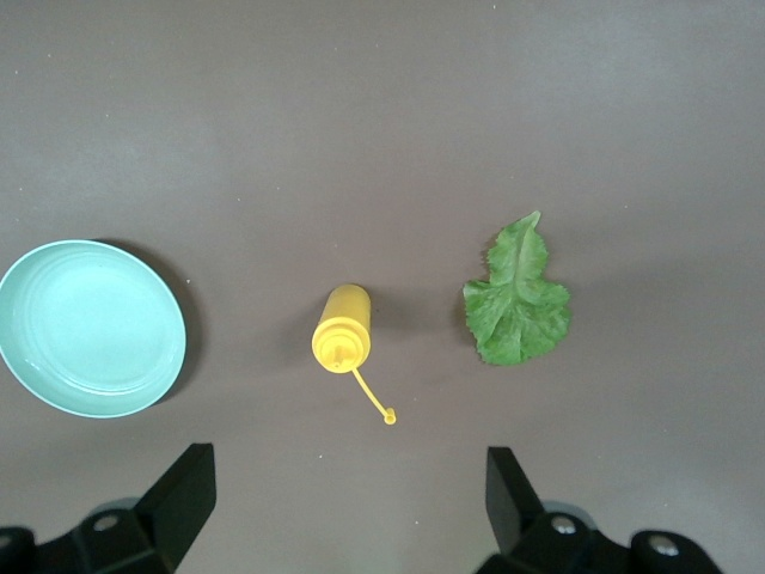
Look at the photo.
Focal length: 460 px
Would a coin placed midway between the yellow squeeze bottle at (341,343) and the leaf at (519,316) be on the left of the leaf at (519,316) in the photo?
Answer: Yes
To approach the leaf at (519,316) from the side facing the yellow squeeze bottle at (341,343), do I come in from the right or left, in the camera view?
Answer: Left
